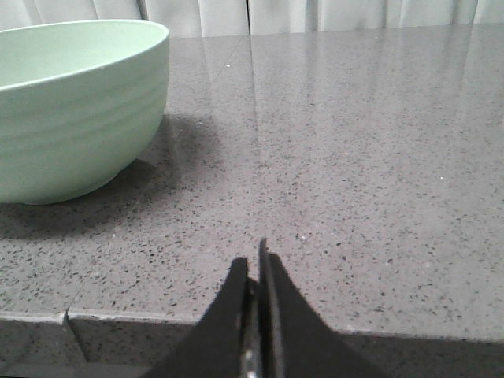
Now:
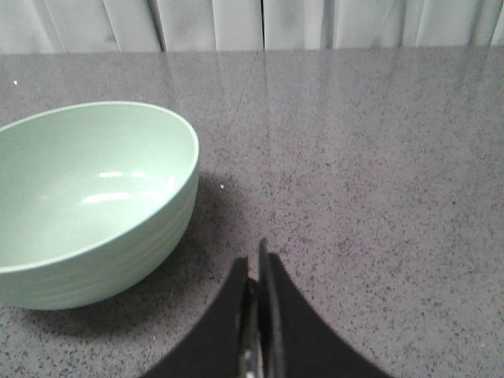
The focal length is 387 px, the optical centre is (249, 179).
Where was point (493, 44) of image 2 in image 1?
[475, 23]
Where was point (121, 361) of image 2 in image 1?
[72, 256]
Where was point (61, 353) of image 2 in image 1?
[3, 253]
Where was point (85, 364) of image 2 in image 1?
[30, 260]
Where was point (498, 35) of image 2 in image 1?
[479, 16]
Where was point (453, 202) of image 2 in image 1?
[446, 124]
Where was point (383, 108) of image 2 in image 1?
[369, 66]
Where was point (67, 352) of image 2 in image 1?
[10, 252]
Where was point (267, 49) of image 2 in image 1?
[252, 34]
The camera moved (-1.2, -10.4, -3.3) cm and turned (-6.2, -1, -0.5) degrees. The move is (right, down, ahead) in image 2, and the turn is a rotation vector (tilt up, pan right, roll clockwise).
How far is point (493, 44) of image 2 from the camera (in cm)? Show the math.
Same point in image 1: (475, 23)
Lens distortion: small
Without the rotation = (475, 23) rotated by (6.2, 1, 0.5) degrees = (498, -28)
Parallax in y = -28 - 44 = -72 px
Pixels from centre = -28 - 179 = -207 px
Depth = (focal length * move down - pixels from centre * move ahead) / parallax = (387 * (-10.4) - (-207) * (-3.3)) / (-72) = (-4024.8 - 683.1) / (-72) = -4707.9 / (-72) = 65.4 cm
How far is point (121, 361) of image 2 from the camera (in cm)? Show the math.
Same point in image 1: (72, 256)
Lens distortion: small
Without the rotation = (72, 256) rotated by (6.2, 1, 0.5) degrees = (82, 211)
Parallax in y = 211 - 361 = -150 px
Pixels from centre = 211 - 179 = 32 px
Depth = (focal length * move down - pixels from centre * move ahead) / parallax = (387 * (-10.4) - 32 * (-3.3)) / (-150) = (-4024.8 - (-105.6)) / (-150) = -3919.2 / (-150) = 26.1 cm
